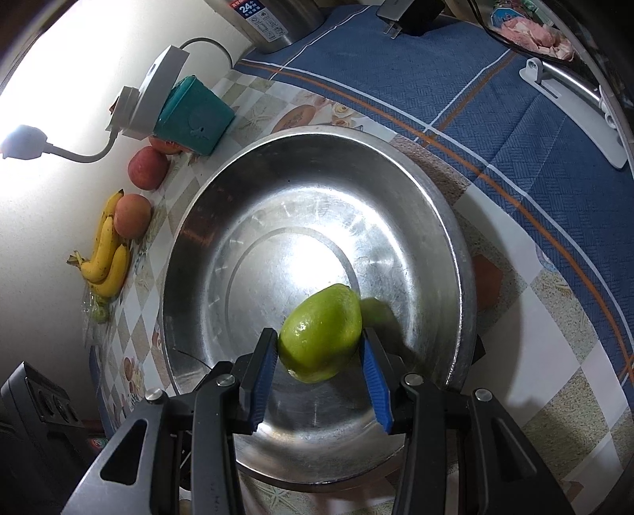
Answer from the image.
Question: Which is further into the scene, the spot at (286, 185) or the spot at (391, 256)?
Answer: The spot at (286, 185)

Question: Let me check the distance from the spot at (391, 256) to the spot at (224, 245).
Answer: 141 mm

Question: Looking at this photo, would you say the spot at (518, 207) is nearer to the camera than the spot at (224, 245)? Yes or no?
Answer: Yes

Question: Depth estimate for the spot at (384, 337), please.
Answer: 125 mm

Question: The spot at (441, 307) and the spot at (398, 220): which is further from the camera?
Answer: The spot at (398, 220)

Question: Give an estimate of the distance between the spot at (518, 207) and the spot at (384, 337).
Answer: 108 mm

